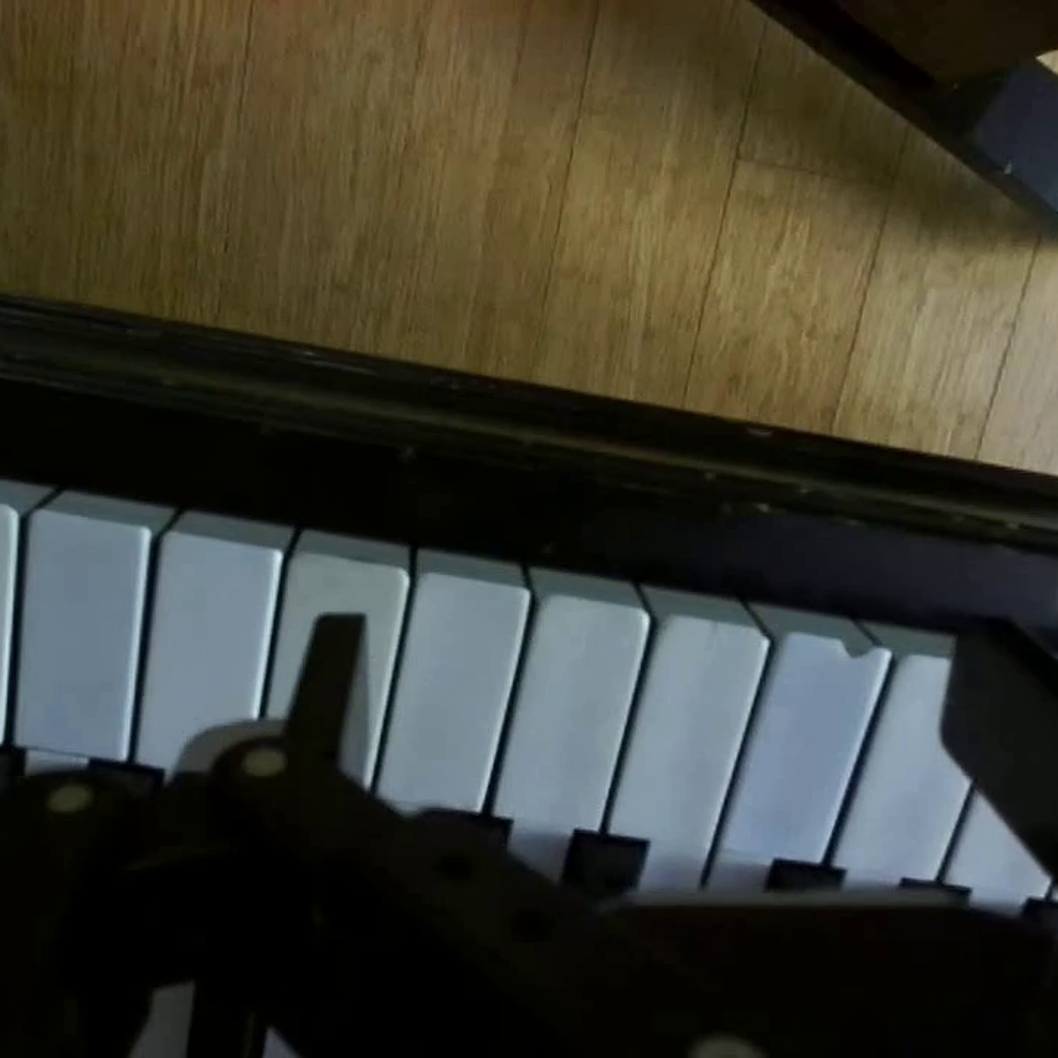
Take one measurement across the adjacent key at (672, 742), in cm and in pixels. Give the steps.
Actual size ≈ 2.2 cm
Edge pixels: (627, 735), (736, 752)
Apparent size = sqrt((736 - 627)^2 + (752 - 735)^2) = 110 px
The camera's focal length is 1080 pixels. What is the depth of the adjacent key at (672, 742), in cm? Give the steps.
Depth = focal length * actual size / apparent size = 1080 * 2.2 / 110 = 21.6 cm
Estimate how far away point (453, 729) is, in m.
0.207
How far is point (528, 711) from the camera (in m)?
0.206
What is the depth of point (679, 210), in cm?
89.6
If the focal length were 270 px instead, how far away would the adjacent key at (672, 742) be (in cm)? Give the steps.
Depth = focal length * actual size / apparent size = 270 * 2.2 / 110 = 5.4 cm
